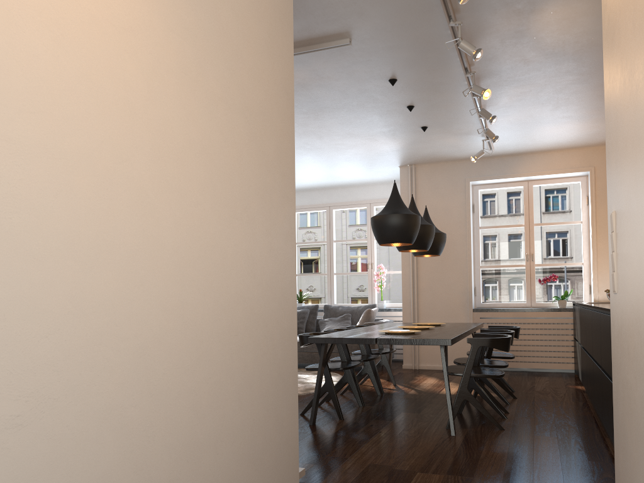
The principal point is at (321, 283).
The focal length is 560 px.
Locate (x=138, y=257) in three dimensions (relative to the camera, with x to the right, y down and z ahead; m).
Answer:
(-0.53, -0.07, 1.61)

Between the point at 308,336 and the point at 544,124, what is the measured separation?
3.49 meters

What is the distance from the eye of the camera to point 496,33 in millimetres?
3836

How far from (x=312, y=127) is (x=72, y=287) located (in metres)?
4.85

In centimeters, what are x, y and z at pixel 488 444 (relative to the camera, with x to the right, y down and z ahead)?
(109, 106, 364)

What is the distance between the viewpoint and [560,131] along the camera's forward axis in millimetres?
6148

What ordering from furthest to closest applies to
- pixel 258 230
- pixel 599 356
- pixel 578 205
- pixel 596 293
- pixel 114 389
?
pixel 578 205 → pixel 596 293 → pixel 599 356 → pixel 258 230 → pixel 114 389

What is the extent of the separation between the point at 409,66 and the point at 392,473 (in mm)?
3055

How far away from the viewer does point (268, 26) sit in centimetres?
245

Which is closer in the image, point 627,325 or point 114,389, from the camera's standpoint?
point 114,389

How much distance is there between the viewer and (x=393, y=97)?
5.05 meters

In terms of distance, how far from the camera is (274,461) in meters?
2.41

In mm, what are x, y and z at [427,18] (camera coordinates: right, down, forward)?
(686, -1724, 3622)

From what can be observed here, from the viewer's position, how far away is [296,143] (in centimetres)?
650

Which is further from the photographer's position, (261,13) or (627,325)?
(261,13)

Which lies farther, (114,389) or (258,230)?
(258,230)

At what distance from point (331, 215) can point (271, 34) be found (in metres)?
6.59

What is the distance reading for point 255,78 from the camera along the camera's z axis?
232 cm

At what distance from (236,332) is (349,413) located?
2.79 m

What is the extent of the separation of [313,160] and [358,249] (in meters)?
58.0

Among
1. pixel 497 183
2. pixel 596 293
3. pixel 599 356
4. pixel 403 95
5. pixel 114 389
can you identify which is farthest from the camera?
pixel 497 183

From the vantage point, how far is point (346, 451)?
140 inches

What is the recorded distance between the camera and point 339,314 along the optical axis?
8241 mm
